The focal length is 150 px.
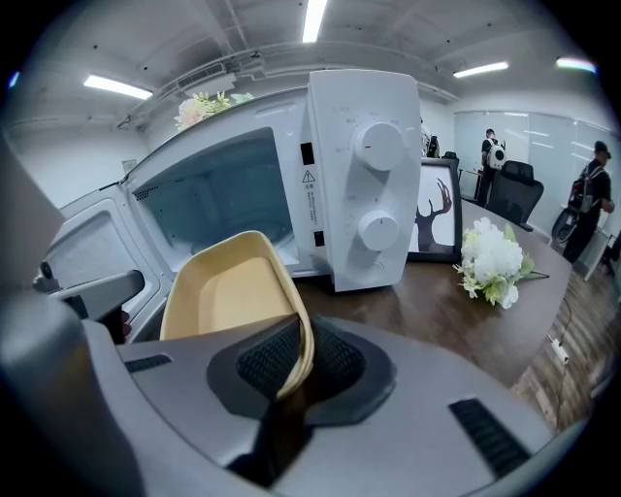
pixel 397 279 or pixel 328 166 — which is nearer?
pixel 328 166

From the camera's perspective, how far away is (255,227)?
380mm

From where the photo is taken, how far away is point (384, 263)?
171mm

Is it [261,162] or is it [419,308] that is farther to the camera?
[261,162]

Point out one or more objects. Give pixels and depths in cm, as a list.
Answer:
- container (230, 290): 15.4 cm

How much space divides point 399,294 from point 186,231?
0.471 m

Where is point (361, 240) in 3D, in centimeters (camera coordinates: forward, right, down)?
(15.5, 5.6, -0.5)

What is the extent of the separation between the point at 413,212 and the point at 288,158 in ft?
0.480

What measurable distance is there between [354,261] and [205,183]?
18.59 inches

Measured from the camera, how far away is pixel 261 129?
0.425ft

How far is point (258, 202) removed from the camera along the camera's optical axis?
41.9 cm

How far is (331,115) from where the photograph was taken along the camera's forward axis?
9.7cm

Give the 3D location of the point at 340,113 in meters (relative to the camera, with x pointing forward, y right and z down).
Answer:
(0.095, 0.025, -0.108)

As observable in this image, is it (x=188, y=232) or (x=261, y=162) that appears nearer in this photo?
(x=188, y=232)

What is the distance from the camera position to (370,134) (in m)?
0.090

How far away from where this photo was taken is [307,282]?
0.798 feet

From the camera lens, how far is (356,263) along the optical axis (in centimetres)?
17.2

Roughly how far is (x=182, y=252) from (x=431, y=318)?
0.483 meters
